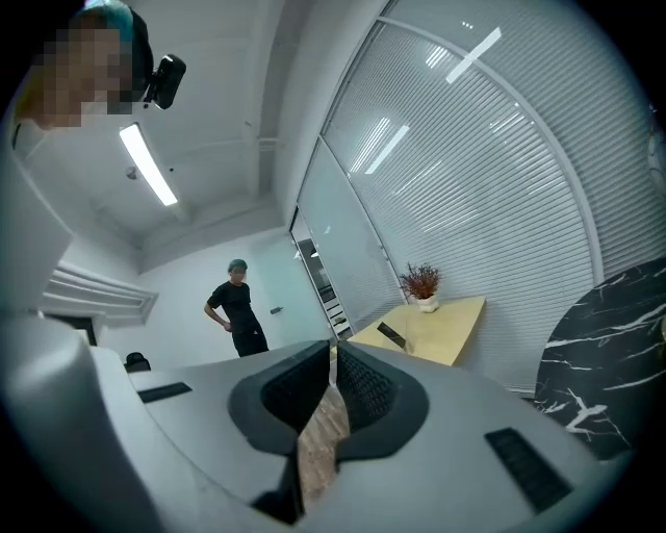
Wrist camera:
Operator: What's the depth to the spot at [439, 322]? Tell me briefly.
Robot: Somewhere near 0.6 metres.
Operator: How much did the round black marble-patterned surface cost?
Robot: Can't tell from the photo.
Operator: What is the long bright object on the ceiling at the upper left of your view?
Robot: It is a ceiling light.
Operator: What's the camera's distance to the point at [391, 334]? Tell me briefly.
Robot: Depth: 0.5 metres.
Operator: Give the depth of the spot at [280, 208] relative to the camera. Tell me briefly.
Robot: 3.0 metres, roughly.
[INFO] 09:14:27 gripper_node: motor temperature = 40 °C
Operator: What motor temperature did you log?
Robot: 40 °C
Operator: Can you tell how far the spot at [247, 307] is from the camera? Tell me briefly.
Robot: It's roughly 1.6 metres from the lens.
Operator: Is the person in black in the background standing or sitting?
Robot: The person in the background is standing.
